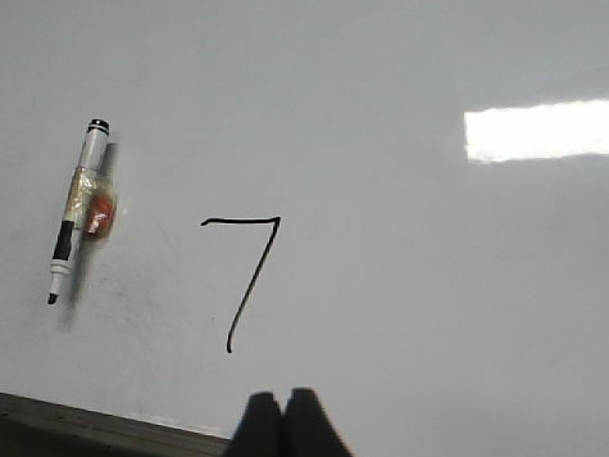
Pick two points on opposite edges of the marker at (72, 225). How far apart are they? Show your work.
Physical span: about 13.4 cm
Edges: (53, 303), (100, 120)
Span in the image = sqrt((100 - 53)^2 + (303 - 120)^2) = 189 px
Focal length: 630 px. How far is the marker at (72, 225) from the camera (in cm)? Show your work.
Distance from the camera = focal length * physical span / span in the image = 630 * 13.4 / 189 = 44.7 cm
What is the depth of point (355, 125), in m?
0.390
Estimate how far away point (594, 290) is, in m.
0.306
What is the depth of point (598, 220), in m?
0.316
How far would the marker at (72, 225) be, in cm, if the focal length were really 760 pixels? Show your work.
Distance from the camera = focal length * physical span / span in the image = 760 * 13.4 / 189 = 53.9 cm
